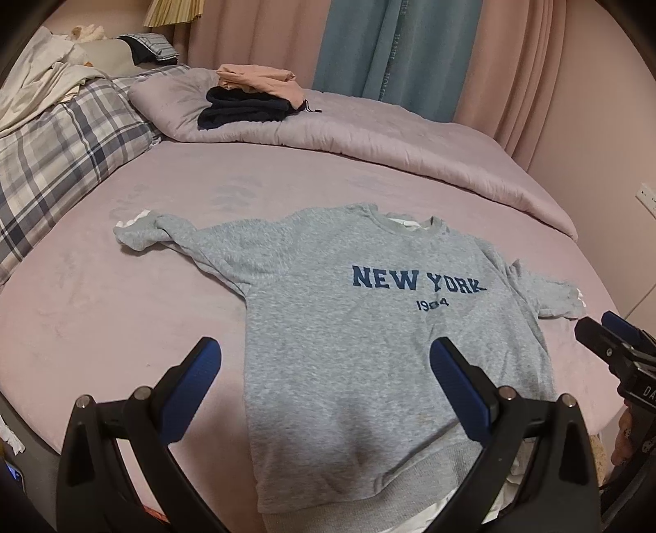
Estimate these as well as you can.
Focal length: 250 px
farther object (the spot at pixel 149,432 | the spot at pixel 372,206): The spot at pixel 372,206.
distance between the spot at pixel 146,284 and the spot at pixel 149,432: 27.9 cm.
range to the spot at pixel 330,456: 16.4 cm.
sensor-to-spot at pixel 146,284 distance: 25.7 cm.
the spot at pixel 244,121 z distance from camera: 59.1 cm.
